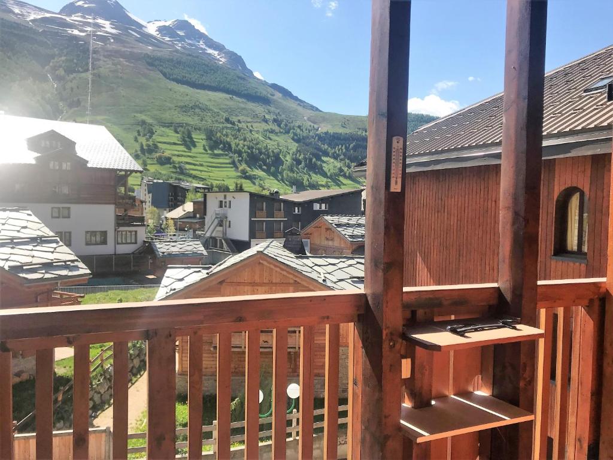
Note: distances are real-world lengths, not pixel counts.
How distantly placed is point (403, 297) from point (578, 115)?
4.17m

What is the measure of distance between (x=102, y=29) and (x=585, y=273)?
16585mm

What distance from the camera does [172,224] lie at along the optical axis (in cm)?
3170

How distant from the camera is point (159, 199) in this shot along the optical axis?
32.9 metres

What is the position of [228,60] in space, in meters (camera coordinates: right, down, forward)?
(-5.10, -11.13, 26.16)

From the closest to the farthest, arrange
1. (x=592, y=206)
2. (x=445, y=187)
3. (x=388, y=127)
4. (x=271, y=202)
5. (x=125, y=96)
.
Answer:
(x=388, y=127) < (x=592, y=206) < (x=445, y=187) < (x=125, y=96) < (x=271, y=202)

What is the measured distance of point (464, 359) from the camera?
147 cm

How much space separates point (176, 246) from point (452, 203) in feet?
53.3

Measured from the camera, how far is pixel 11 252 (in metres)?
5.73

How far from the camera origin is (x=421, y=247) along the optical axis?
642 cm

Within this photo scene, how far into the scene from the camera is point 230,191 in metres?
29.2

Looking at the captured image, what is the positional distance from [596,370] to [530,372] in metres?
0.58

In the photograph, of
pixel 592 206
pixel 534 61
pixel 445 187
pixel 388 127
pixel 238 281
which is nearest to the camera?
pixel 388 127

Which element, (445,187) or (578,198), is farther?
(445,187)

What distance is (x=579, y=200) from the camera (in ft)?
14.3

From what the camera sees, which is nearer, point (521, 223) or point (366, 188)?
point (366, 188)

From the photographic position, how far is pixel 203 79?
1125 inches

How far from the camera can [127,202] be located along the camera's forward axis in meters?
19.4

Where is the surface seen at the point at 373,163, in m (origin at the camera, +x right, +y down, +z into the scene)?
(0.20, -0.20, 1.18)

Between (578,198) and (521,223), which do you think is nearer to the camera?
(521,223)

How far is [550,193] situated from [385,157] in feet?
14.0

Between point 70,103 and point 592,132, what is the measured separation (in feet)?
51.4

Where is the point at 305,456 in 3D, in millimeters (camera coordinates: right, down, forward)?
(-5, 704, 1234)
